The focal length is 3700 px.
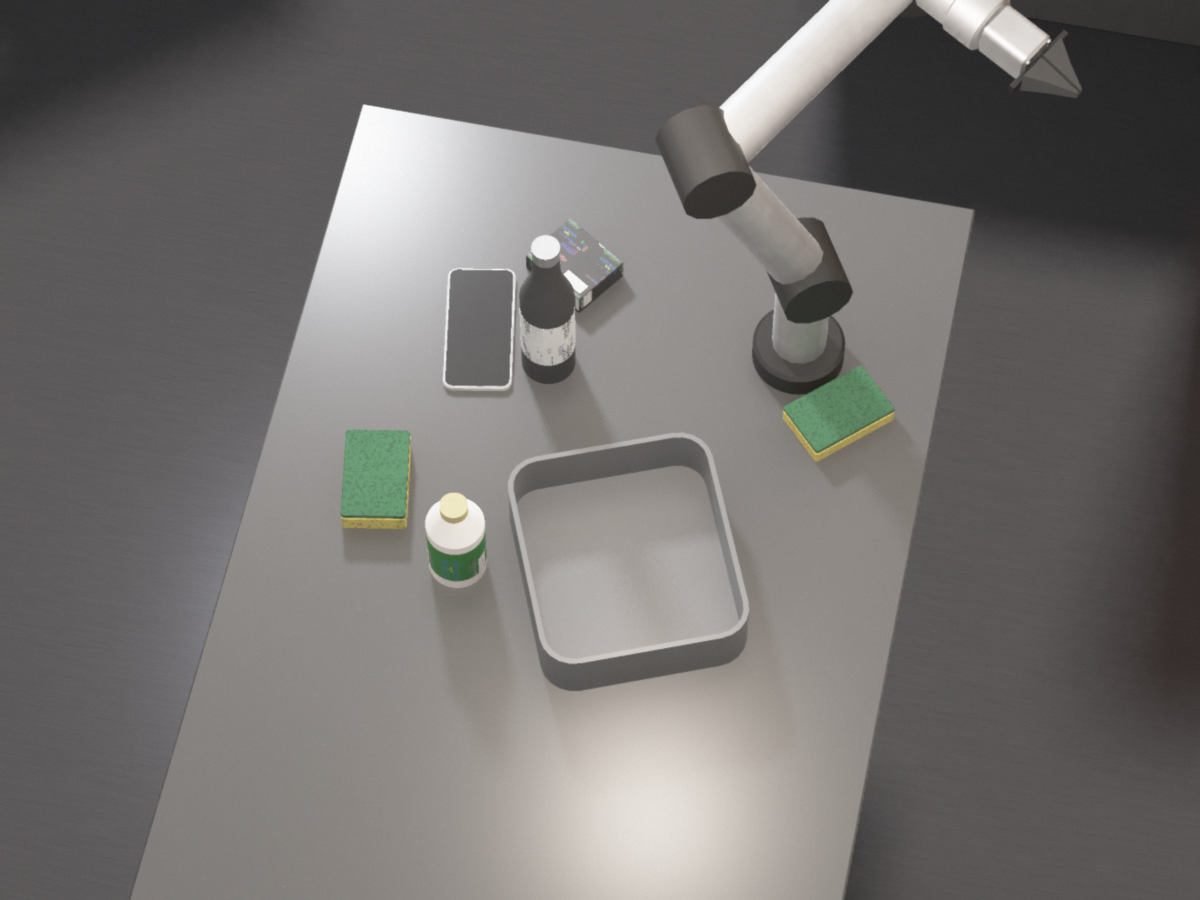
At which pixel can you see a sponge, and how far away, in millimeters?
(376, 479), 4000 millimeters

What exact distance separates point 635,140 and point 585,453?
4.398 ft

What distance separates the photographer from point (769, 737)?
12.723ft

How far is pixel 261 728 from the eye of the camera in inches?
152.92

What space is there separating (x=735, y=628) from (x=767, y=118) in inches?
21.27

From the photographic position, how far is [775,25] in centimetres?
534.0

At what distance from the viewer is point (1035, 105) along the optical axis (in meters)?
5.27

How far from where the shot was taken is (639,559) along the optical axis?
156.70 inches

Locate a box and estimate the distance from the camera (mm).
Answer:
(584, 263), 4139 mm

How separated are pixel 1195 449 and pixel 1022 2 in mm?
746

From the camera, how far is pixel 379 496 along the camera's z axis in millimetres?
3989

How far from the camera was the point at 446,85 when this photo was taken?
17.350 feet

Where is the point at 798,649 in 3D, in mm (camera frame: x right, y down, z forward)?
(211, 212, 3929)

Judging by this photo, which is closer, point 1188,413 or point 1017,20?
point 1017,20

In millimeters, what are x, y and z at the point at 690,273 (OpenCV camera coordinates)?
(102, -199, 4165)

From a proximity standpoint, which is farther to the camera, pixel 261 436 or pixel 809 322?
pixel 261 436

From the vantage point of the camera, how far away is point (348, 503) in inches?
156.88

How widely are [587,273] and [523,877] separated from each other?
2.363 ft

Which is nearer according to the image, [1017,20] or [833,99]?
[1017,20]
